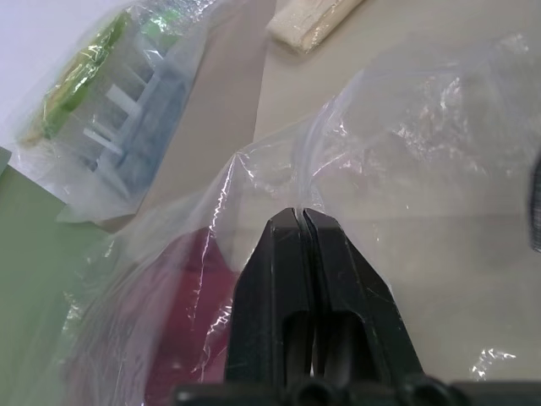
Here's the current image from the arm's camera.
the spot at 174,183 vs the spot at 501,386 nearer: spot at 501,386
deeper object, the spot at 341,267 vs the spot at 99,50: spot at 99,50
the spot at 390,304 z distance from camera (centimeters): 6.3
